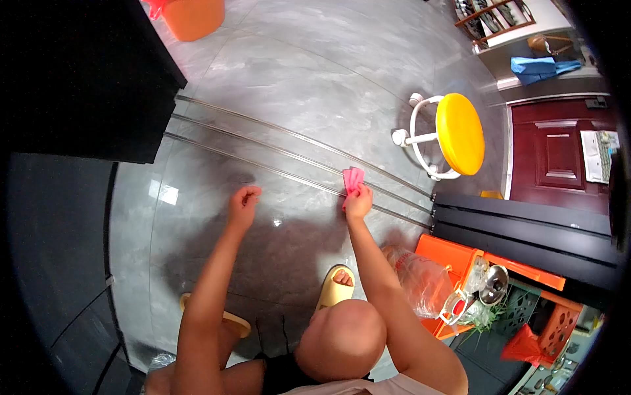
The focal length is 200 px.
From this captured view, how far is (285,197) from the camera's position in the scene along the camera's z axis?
558 mm

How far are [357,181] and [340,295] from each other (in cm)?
35.9

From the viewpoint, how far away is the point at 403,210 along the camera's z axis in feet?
2.21

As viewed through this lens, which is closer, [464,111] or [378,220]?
[464,111]

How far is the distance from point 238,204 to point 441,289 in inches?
21.16

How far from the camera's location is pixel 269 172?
536mm

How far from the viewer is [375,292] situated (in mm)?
382

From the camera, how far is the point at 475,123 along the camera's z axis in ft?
1.50

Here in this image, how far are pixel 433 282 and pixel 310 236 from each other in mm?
375

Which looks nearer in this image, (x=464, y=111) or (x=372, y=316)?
(x=372, y=316)

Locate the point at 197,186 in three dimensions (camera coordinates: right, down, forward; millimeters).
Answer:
(-319, -36, 481)

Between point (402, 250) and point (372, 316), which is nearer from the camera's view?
point (372, 316)

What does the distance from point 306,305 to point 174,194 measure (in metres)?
0.53

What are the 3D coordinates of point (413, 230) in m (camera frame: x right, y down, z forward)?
(0.370, 0.117, 0.695)

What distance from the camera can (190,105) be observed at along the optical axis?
1.475ft

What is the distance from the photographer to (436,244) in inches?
26.40

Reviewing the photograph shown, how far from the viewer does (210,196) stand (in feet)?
1.61

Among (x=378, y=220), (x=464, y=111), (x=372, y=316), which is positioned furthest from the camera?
(x=378, y=220)

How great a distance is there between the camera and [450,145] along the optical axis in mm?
450

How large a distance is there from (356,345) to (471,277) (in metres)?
0.55

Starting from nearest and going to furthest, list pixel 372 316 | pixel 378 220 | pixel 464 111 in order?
1. pixel 372 316
2. pixel 464 111
3. pixel 378 220

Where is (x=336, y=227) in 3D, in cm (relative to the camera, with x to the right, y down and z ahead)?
(6.5, 8.7, 61.3)

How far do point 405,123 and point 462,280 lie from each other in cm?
57.0
